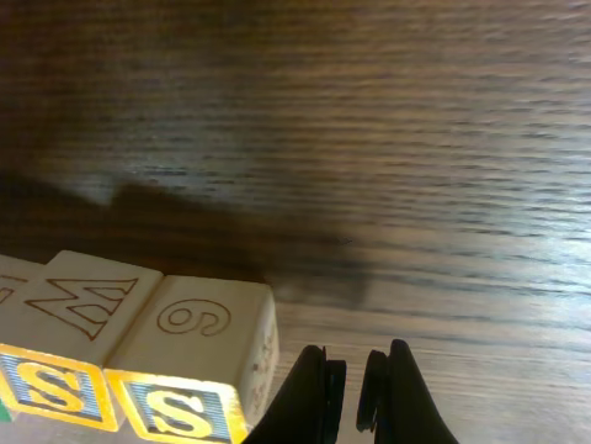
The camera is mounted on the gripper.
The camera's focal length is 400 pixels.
Tell me the distance from the viewpoint to the point at (273, 83). Answer in centimeters. Return JSON.
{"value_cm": 7.6}
How far is the point at (138, 83) from where the picture was taken (centimeters)? Return JSON.
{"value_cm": 8.2}
What's the range from the camera to the point at (562, 270) (centimeters)? Return JSON.
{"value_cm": 8.6}
Could you estimate how far the point at (298, 403) is from the camera (centimeters)? Return JSON.
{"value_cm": 6.7}
